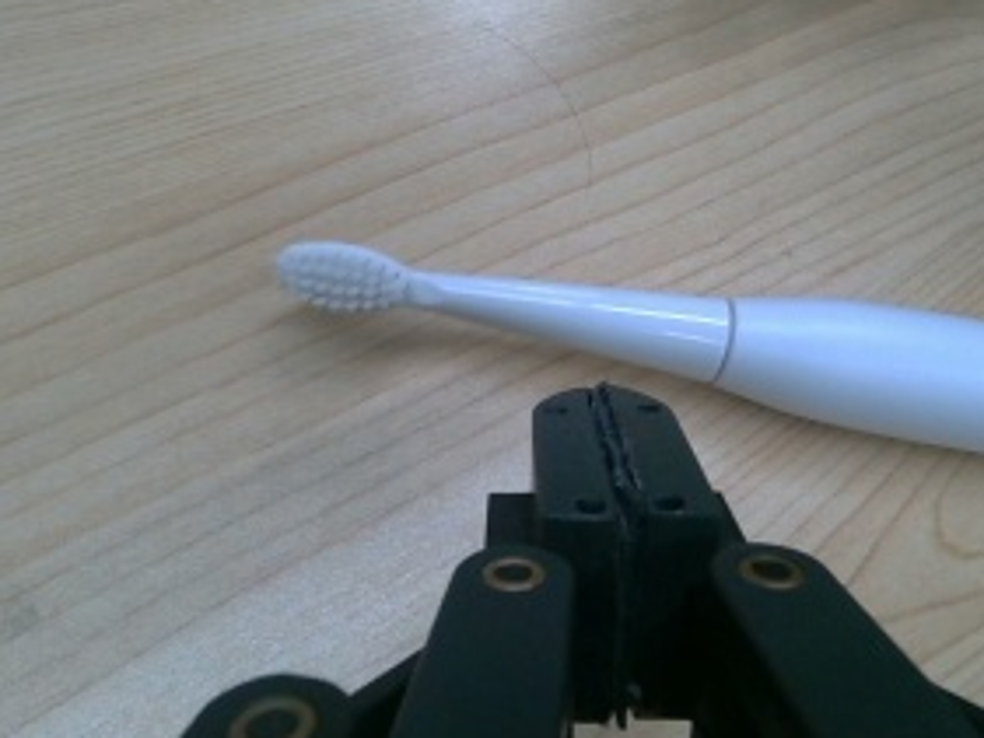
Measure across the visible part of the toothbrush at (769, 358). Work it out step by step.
True size ≈ 2.0 cm
Edges: (762, 402), (780, 299)
Size in pixels = √((780 - 762)² + (402 - 299)²) = 105 px
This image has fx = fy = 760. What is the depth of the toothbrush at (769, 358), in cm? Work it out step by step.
Distance from the camera = focal length · true size / size in pixels = 760 · 2.0 / 105 = 14.5 cm
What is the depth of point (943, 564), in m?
0.140
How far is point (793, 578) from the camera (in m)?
0.071
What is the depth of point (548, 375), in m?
0.147
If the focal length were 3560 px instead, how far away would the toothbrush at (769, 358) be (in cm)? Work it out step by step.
Distance from the camera = focal length · true size / size in pixels = 3560 · 2.0 / 105 = 67.8 cm
